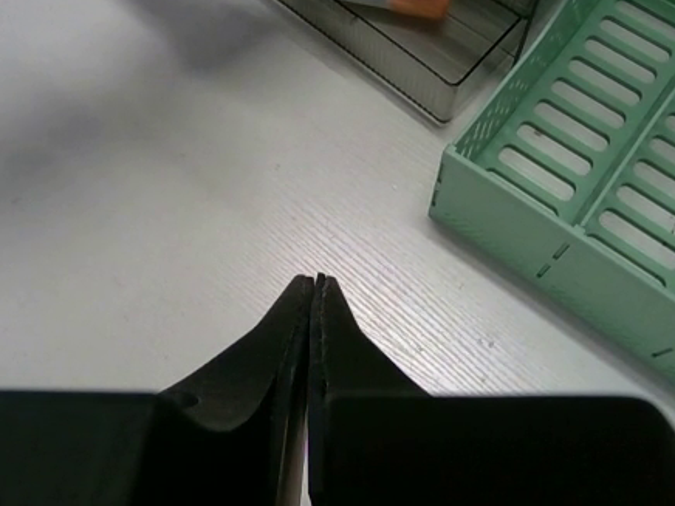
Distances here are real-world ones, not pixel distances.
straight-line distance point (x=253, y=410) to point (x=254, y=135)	39 cm
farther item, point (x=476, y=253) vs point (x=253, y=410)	point (x=476, y=253)
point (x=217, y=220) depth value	42 cm
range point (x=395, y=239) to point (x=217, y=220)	12 cm
